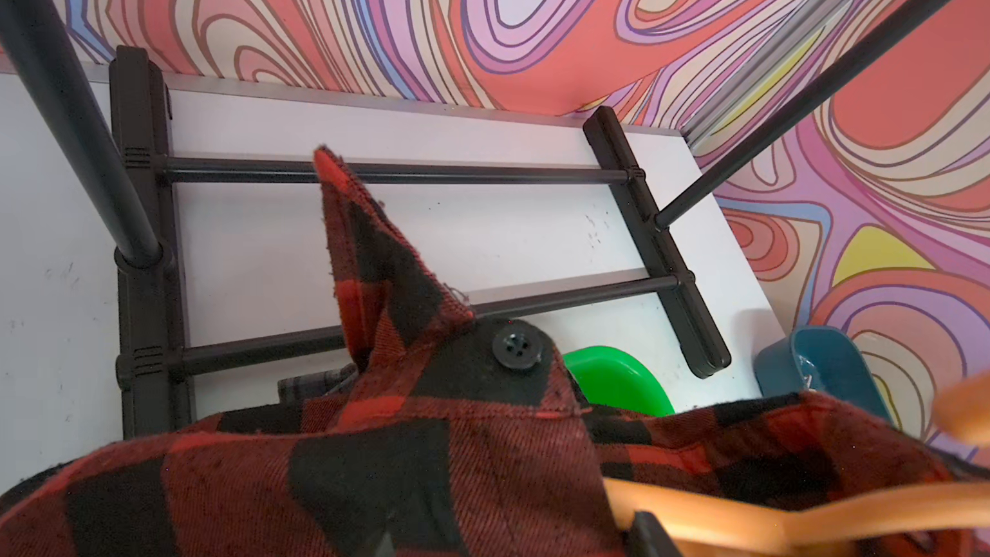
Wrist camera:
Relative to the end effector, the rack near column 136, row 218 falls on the left.
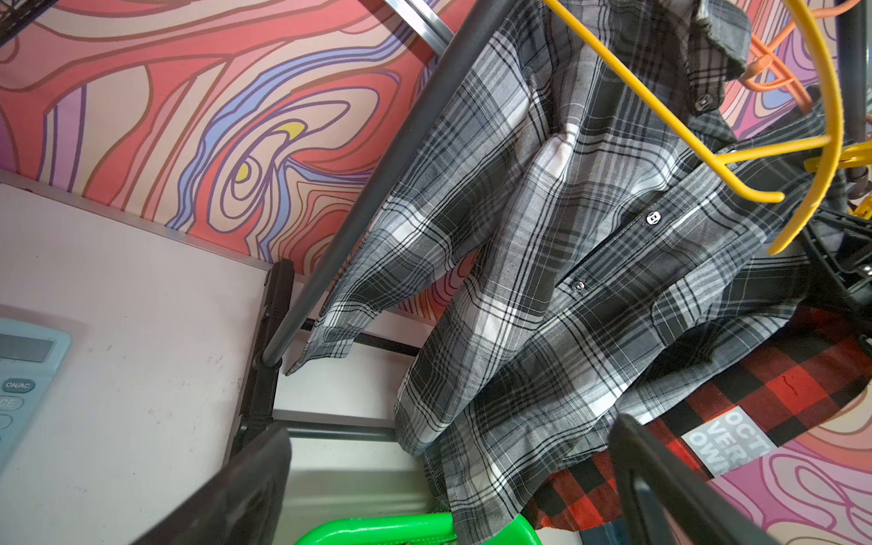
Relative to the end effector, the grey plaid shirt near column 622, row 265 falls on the right.
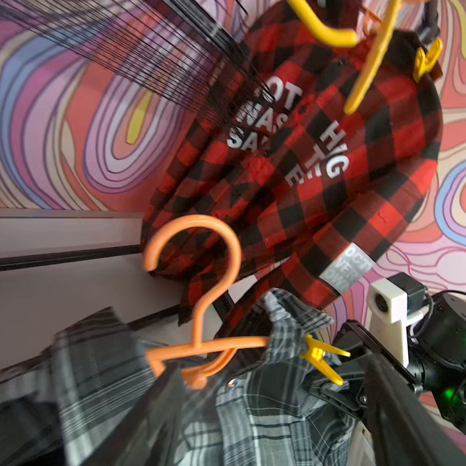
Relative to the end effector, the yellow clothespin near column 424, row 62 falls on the right.
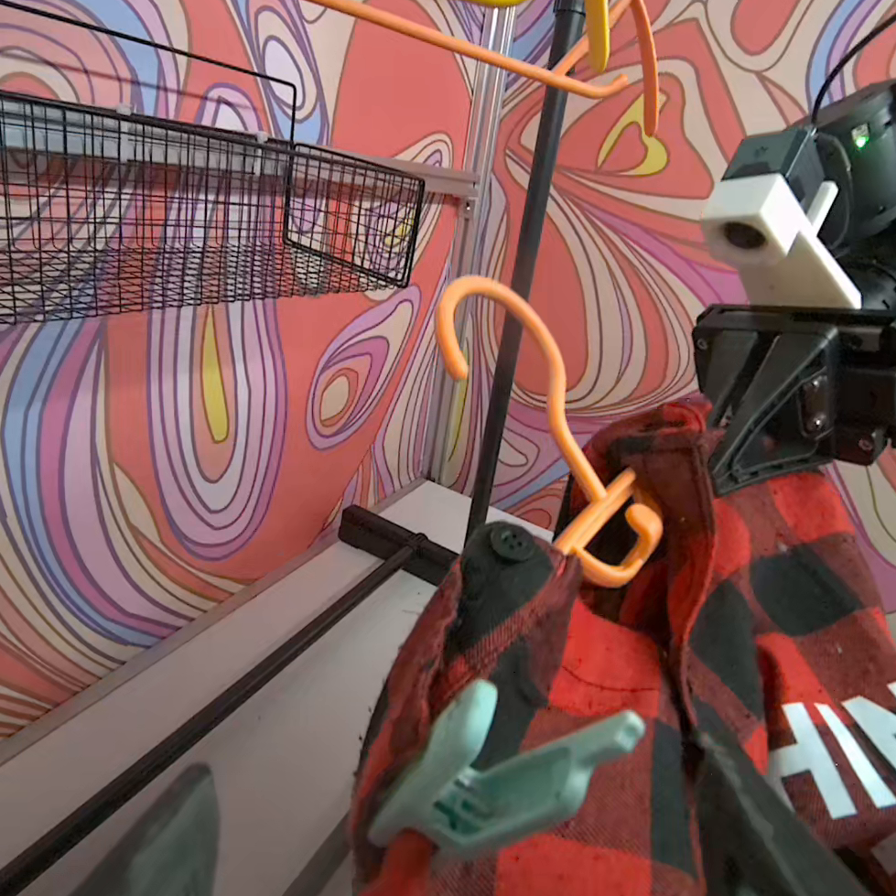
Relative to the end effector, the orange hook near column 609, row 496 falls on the right.
